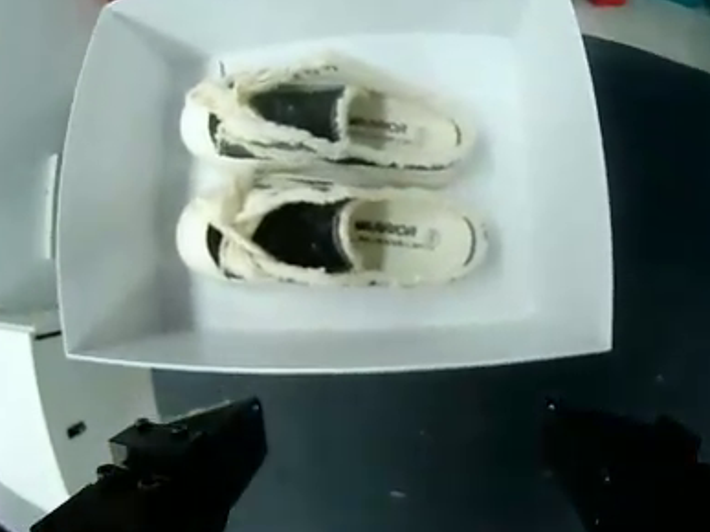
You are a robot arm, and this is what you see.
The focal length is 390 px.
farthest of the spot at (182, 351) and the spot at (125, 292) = spot at (125, 292)
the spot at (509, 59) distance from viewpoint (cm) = 32
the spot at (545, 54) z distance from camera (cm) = 25
